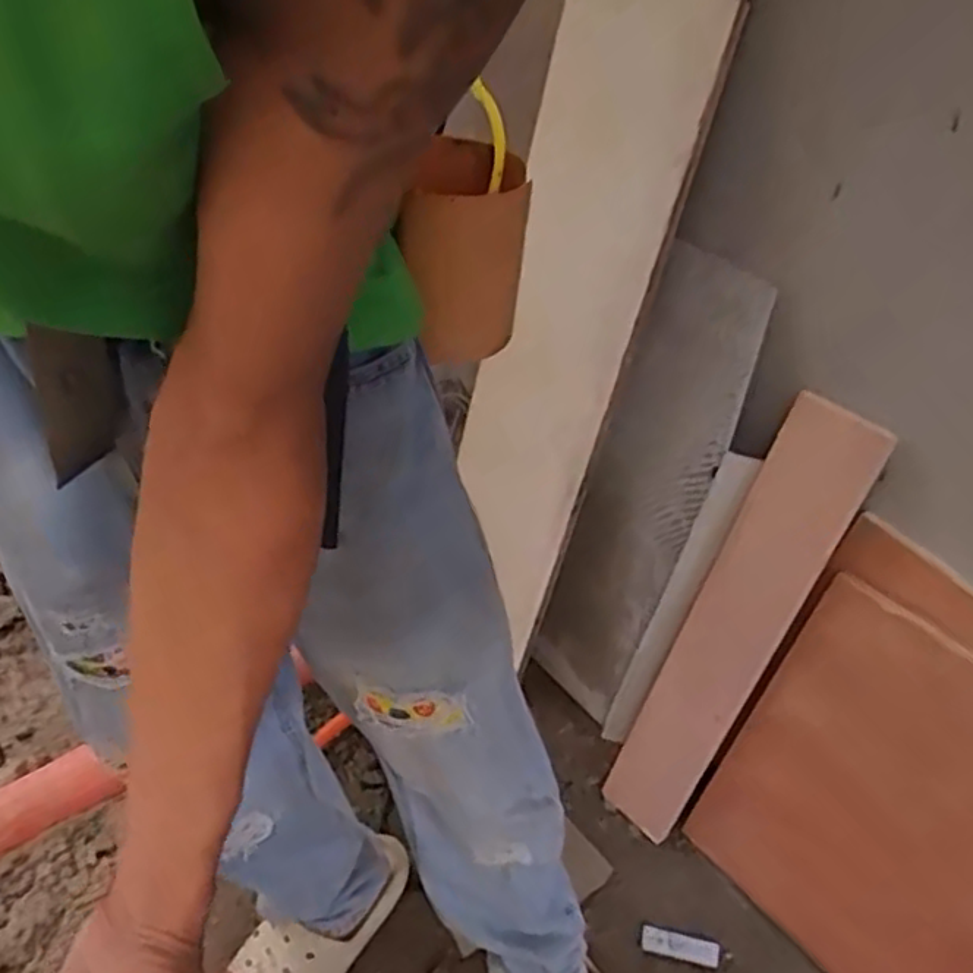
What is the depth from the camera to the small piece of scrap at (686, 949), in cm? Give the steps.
Opposite edges: (639, 935), (723, 957)
True span across the view ≈ 9.4 cm
Span in the image = √((723 − 639)² + (957 − 935)²) = 87 px
Focal length ≈ 840 px
Distance from the camera = focal length × true span / span in the image = 840 × 9.4 / 87 = 90.8 cm
